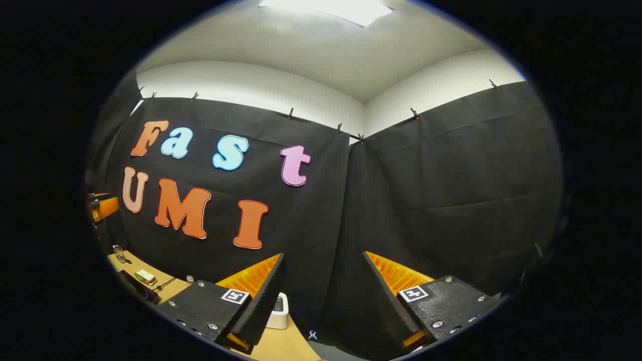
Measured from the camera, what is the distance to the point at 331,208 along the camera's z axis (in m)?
1.024

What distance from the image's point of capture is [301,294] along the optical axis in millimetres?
850

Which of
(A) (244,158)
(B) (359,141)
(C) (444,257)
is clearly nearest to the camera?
(C) (444,257)

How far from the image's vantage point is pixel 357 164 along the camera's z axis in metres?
1.096

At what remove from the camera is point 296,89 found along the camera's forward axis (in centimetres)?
139.8

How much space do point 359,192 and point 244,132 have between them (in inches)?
32.57

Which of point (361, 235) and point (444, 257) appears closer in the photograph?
point (444, 257)

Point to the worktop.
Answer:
(281, 345)

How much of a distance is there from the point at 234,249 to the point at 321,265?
526 millimetres

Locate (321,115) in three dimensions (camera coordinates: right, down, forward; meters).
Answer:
(0.036, -0.935, 1.507)

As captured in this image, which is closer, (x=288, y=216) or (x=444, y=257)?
(x=444, y=257)

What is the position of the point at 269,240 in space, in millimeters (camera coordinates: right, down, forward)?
(-270, 276, 852)

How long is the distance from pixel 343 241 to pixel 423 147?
29.87 inches

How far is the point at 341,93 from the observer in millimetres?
1640

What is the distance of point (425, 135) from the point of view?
0.633 metres

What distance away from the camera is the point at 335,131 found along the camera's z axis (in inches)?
43.80

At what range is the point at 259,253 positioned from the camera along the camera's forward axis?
2.706ft

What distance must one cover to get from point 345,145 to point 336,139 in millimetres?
80
